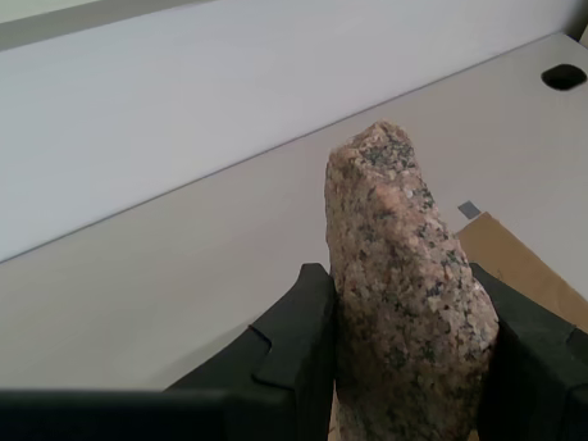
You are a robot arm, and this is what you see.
Say the depth of the spot at pixel (337, 66).
26 inches
how far away is the spot at pixel (106, 177) from the camera in this shot
24 inches
Which one is less deep in the scene, the spot at pixel (67, 368) or the spot at pixel (351, 168)?
the spot at pixel (351, 168)
Which has the lower depth value, the spot at pixel (423, 110) or the spot at pixel (393, 209)?
the spot at pixel (393, 209)
Along the viewing direction, how far away is the spot at pixel (253, 330)?
3 inches
